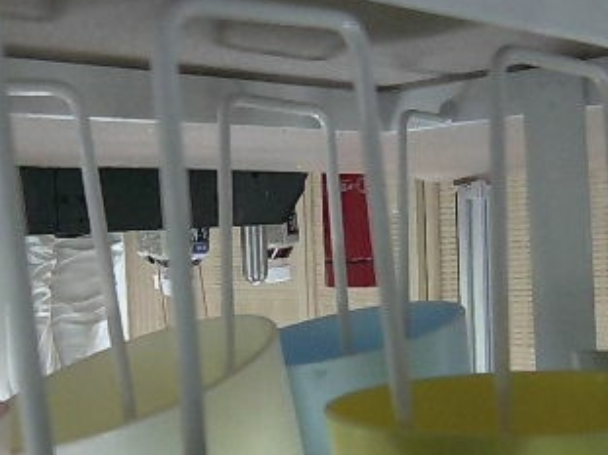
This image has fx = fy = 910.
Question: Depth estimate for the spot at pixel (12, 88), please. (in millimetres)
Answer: 208

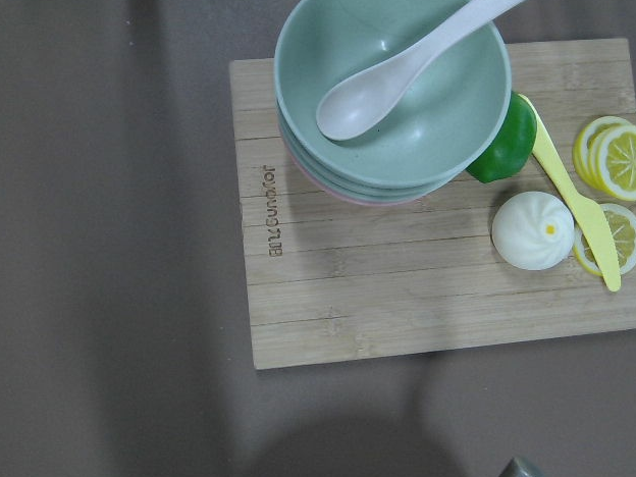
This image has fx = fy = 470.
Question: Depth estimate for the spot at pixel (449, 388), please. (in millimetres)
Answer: 372

